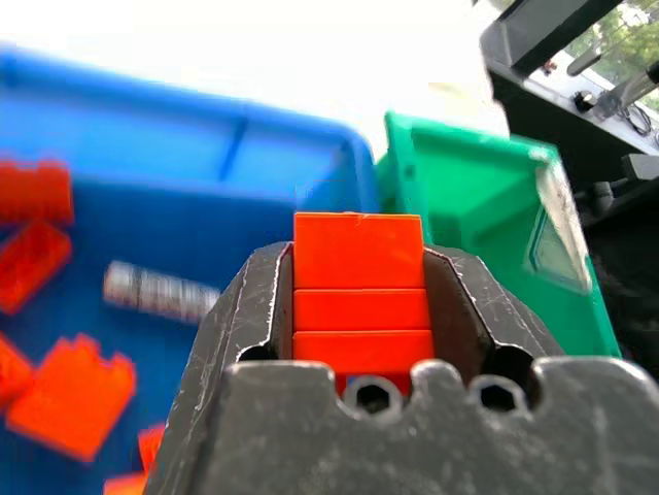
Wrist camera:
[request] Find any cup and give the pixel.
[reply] Cup not visible.
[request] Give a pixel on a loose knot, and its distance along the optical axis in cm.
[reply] No loose knot in view.
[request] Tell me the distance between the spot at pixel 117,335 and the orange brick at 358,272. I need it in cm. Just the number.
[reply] 12.4
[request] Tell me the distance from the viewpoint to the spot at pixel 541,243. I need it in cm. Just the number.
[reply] 24.0
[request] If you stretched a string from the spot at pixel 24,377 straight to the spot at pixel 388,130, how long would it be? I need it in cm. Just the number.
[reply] 17.2
